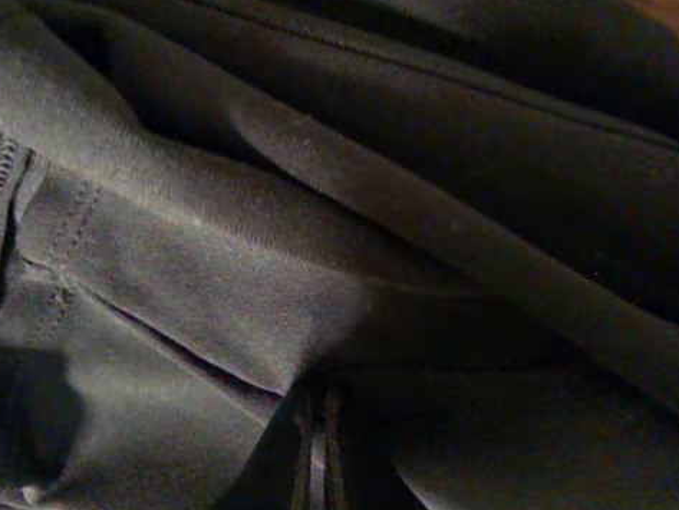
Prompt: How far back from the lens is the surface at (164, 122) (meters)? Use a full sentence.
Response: From where the picture was taken, the surface at (164, 122) is about 0.087 m away.

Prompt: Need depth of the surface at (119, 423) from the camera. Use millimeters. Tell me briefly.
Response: The depth of the surface at (119, 423) is 114 mm.

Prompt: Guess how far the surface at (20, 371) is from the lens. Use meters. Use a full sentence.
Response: Relative to the camera, the surface at (20, 371) sits at a depth of 0.111 m.

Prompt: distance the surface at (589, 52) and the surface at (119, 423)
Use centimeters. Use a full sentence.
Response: The vector from the surface at (589, 52) to the surface at (119, 423) has a length of 12.7 cm.

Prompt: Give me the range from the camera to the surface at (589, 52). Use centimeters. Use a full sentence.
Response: The camera sees the surface at (589, 52) at a depth of 7.7 cm.

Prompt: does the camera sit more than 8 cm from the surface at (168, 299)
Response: yes

